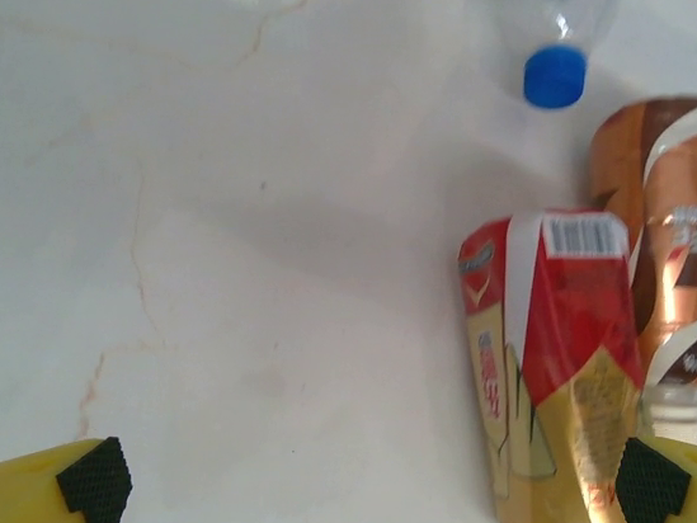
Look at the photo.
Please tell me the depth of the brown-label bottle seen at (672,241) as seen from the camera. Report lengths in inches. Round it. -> Approximately 9 in.
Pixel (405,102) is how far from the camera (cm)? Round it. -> It's 27 cm away.
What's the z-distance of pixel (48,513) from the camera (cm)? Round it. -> Roughly 7 cm from the viewpoint.
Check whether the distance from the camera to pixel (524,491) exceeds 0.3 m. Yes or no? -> no
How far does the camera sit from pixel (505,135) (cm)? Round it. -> Close to 28 cm.
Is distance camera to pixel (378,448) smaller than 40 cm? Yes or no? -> yes
